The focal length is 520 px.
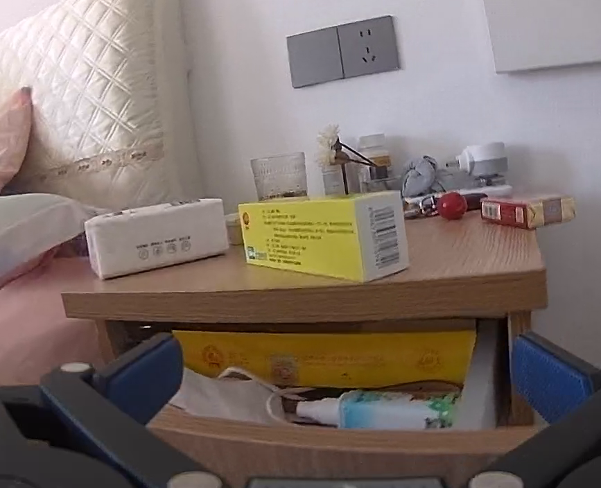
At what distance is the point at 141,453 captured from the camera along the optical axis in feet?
0.219

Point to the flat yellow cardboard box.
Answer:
(325, 236)

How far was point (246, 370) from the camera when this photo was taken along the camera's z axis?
1.409 feet

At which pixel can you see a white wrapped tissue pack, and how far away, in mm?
(159, 236), 476 mm

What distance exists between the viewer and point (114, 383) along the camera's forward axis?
0.321 ft

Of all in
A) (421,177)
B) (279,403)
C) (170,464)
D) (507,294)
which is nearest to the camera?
(170,464)

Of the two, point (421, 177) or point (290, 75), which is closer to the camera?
point (421, 177)

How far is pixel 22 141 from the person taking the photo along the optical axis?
806 mm

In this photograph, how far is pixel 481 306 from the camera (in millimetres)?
287

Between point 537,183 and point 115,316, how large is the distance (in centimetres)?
57.0

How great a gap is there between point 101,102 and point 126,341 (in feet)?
1.488

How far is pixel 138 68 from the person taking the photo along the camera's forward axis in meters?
0.749

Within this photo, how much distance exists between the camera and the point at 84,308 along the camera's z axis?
420 millimetres

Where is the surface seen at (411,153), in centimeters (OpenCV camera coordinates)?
(16.0, -13.1, 72.9)

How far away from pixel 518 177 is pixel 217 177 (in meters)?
0.482

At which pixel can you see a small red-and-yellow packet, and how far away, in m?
(529,210), 0.384 m

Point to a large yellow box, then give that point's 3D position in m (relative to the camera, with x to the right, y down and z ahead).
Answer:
(325,358), at (0.020, 0.094, 0.419)

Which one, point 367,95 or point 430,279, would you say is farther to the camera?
point 367,95

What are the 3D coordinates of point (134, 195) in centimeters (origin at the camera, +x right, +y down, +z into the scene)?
(-25.5, -7.2, 76.3)

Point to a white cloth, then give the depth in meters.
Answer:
[228,399], 0.400 meters

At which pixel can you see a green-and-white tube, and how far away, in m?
(387,410), 0.330 m

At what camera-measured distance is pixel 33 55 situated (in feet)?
2.700

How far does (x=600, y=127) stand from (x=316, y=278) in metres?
0.519
